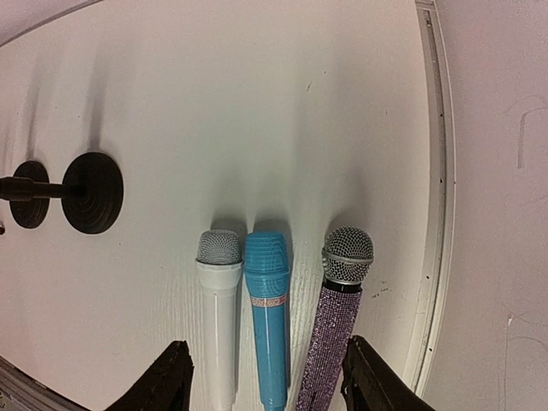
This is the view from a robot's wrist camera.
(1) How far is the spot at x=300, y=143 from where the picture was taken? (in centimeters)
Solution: approximately 31.0 cm
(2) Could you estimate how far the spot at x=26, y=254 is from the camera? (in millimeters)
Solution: approximately 379 mm
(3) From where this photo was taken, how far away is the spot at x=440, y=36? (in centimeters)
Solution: approximately 29.0 cm
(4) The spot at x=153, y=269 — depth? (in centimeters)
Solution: approximately 33.6 cm
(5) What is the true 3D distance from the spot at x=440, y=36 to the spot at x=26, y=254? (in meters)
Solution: approximately 0.703 m
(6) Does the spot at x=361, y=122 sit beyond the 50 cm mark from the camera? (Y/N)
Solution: N
